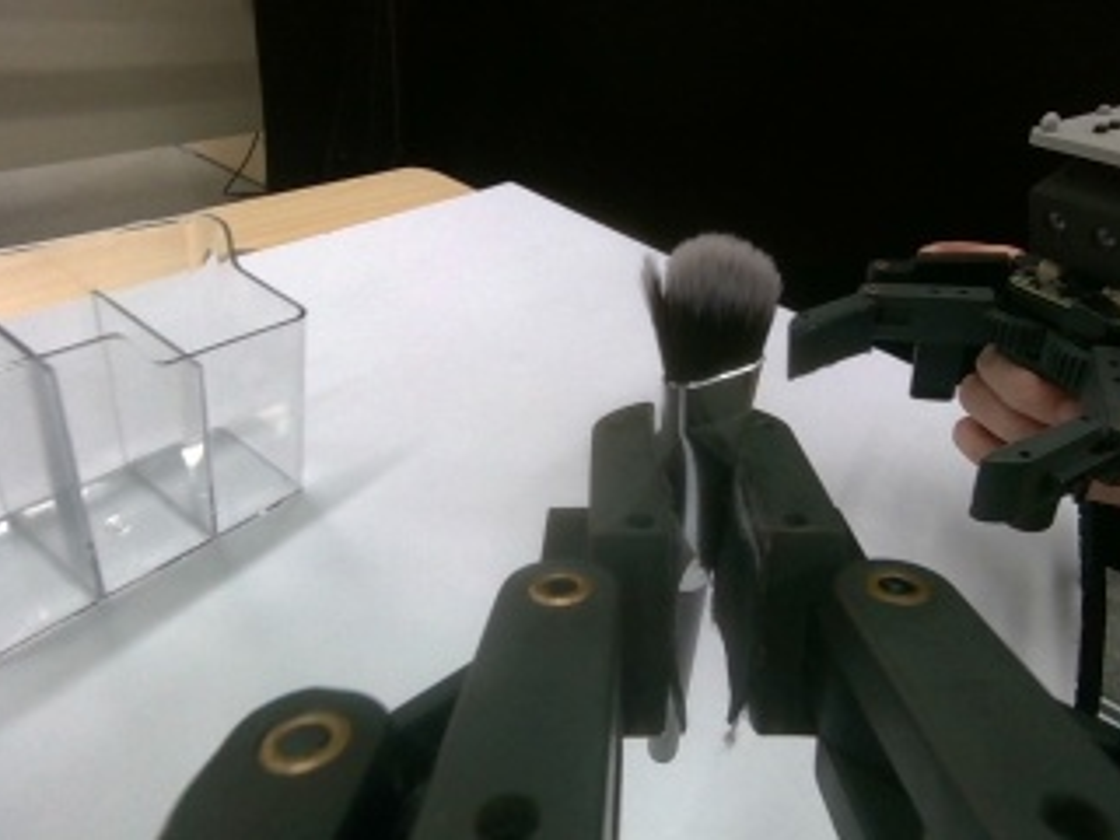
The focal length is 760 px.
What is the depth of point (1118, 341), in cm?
25.0
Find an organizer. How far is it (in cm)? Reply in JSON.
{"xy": [89, 358], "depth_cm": 20.6}
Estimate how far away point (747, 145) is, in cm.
105.0
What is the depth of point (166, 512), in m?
0.256
